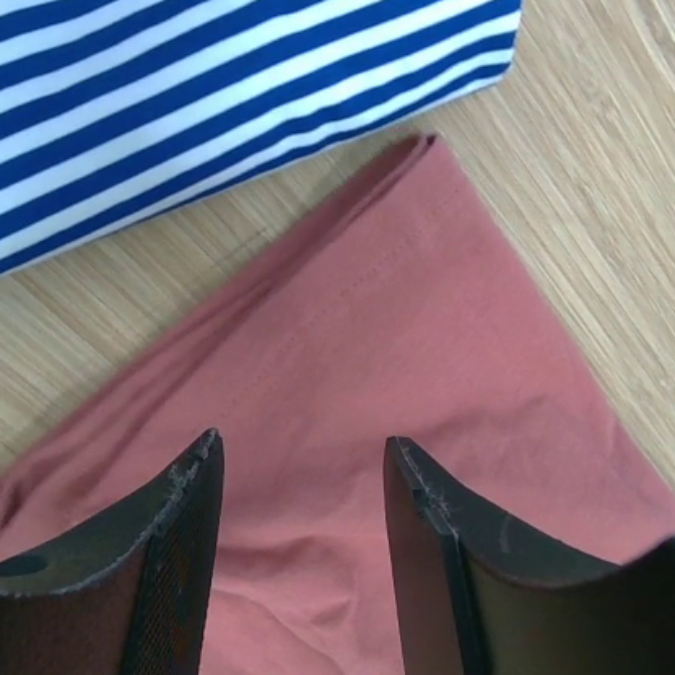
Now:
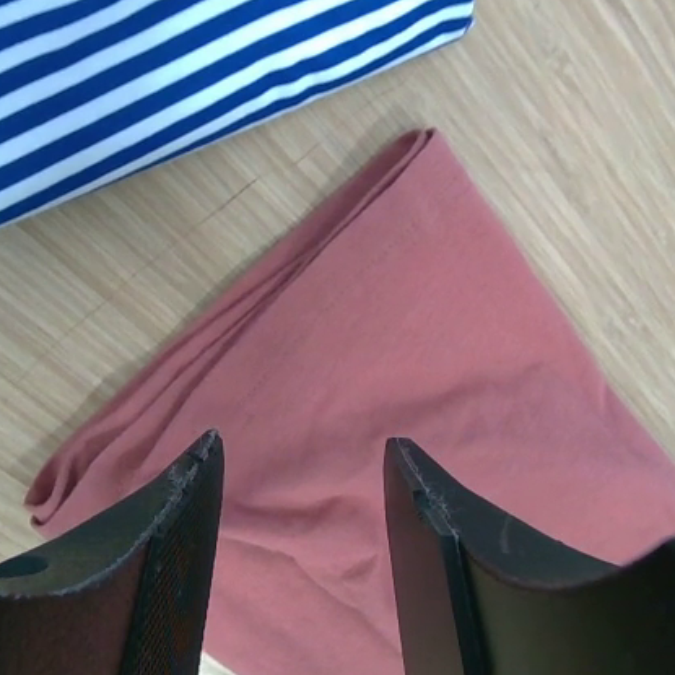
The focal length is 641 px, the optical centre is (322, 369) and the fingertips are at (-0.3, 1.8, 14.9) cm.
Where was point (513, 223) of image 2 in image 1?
[541, 276]
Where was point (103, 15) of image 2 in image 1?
[107, 56]
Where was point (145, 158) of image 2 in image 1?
[148, 209]
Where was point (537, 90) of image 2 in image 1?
[576, 136]
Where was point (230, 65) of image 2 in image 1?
[243, 114]
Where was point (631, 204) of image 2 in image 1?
[670, 260]
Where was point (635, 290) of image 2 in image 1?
[668, 350]
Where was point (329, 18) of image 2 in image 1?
[355, 63]
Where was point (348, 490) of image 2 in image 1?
[322, 529]
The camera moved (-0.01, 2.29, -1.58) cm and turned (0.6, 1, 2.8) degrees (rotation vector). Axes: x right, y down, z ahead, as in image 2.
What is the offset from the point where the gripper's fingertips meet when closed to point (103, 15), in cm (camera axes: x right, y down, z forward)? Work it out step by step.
Same point in image 1: (107, 56)
Lens distortion: small
With the camera's turn undone = (107, 56) rotated by (-0.6, -1, -2.8) degrees = (81, 73)
Disparity in y = 73 - 15 = 58 px
Pixels from centre = 73 - 369 = -296 px
Depth = (focal length × move down - pixels from centre × move ahead) / disparity = (641 × 2.29 - (-296) × (-1.58)) / 58 = (1467.89 - 467.68) / 58 = 1000.21 / 58 = 17.2 cm
Right of the camera = (x - centre x) × depth / focal length = (103 - 322) × 17.2 / 641 = -5.9 cm
Down from the camera = (y - centre y) × depth / focal length = (15 - 369) × 17.2 / 641 = -9.5 cm
Offset = (right, down, depth) - fingertips = (-5.9, -9.5, 17.2) - (-0.3, 1.8, 14.9) = (-5.6, -11.3, 2.3) cm
If I closed now, would that point be between the fingertips? no
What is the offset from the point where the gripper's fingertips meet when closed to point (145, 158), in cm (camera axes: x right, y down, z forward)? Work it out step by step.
Same point in image 1: (148, 209)
Lens distortion: small
With the camera's turn undone = (148, 209) rotated by (-0.6, -1, -2.8) degrees = (129, 224)
Disparity in y = 224 - 158 = 66 px
Pixels from centre = 224 - 369 = -145 px
Depth = (focal length × move down - pixels from centre × move ahead) / disparity = (641 × 2.29 - (-145) × (-1.58)) / 66 = (1467.89 - 229.1) / 66 = 1238.79 / 66 = 18.8 cm
Right of the camera = (x - centre x) × depth / focal length = (145 - 322) × 18.8 / 641 = -5.2 cm
Down from the camera = (y - centre y) × depth / focal length = (158 - 369) × 18.8 / 641 = -6.2 cm
Offset = (right, down, depth) - fingertips = (-5.2, -6.2, 18.8) - (-0.3, 1.8, 14.9) = (-4.9, -8.0, 3.9) cm
If I closed now, would that point be between the fingertips? no
